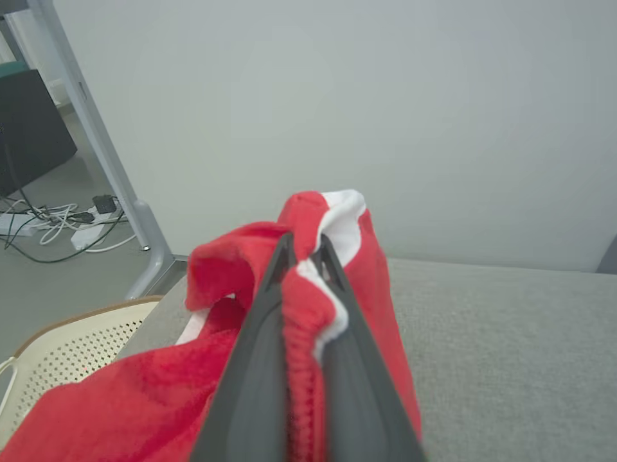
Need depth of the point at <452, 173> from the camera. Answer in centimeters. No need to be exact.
51 cm
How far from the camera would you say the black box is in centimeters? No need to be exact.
135 cm
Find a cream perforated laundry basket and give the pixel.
<69, 347>
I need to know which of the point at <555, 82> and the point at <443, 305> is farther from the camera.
the point at <555, 82>
